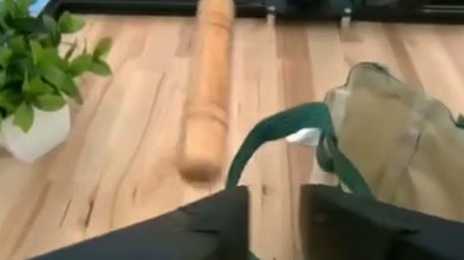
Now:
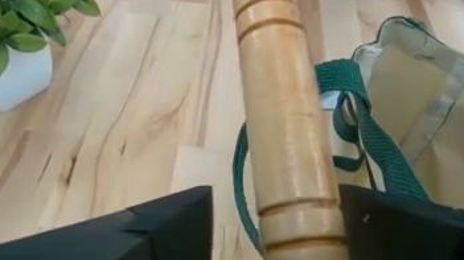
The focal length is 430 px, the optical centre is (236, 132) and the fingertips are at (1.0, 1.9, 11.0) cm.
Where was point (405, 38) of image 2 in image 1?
[371, 81]
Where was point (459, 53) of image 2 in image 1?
[415, 91]
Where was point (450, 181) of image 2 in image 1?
[426, 201]
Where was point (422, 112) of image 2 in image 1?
[395, 143]
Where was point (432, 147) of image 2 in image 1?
[408, 172]
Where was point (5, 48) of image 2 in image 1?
[31, 108]
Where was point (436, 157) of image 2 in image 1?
[413, 181]
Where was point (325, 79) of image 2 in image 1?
[297, 119]
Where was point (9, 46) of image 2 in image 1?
[35, 106]
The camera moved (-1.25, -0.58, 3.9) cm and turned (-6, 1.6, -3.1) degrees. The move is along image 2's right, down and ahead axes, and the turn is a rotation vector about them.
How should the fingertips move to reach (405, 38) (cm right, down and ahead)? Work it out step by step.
Match in image 1: (371, 81)
Lens distortion: small
Corrected for the turn = (371, 81) rotated by (6, -1.6, 3.1) degrees = (364, 42)
Parallax in x = 364 - 405 = -41 px
Pixels from centre = 364 - 236 = 128 px
Depth = (focal length * move right - pixels from centre * move ahead) / parallax = (430 * (-1.25) - 128 * 3.9) / (-41) = (-537.5 - 499.2) / (-41) = -1036.7 / (-41) = 25.3 cm
Right of the camera = (x - centre x) * depth / focal length = (405 - 236) * 25.3 / 430 = 9.9 cm
Down from the camera = (y - centre y) * depth / focal length = (38 - 132) * 25.3 / 430 = -5.5 cm
From the fingertips = (right, down, depth) - fingertips = (9.9, -5.5, 25.3) - (1.0, 1.9, 11.0) = (8.9, -7.4, 14.3) cm
Would the fingertips close on that exact spot? no
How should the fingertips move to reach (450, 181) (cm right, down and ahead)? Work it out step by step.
Match in image 1: (426, 201)
Lens distortion: small
Corrected for the turn = (426, 201) rotated by (6, -1.6, 3.1) degrees = (407, 164)
Parallax in x = 407 - 450 = -43 px
Pixels from centre = 407 - 236 = 171 px
Depth = (focal length * move right - pixels from centre * move ahead) / parallax = (430 * (-1.25) - 171 * 3.9) / (-43) = (-537.5 - 666.9) / (-43) = -1204.4 / (-43) = 28.0 cm
Right of the camera = (x - centre x) * depth / focal length = (450 - 236) * 28.0 / 430 = 13.9 cm
Down from the camera = (y - centre y) * depth / focal length = (181 - 132) * 28.0 / 430 = 3.2 cm
From the fingertips = (right, down, depth) - fingertips = (13.9, 3.2, 28.0) - (1.0, 1.9, 11.0) = (12.9, 1.3, 17.0) cm
Would the fingertips close on that exact spot? no
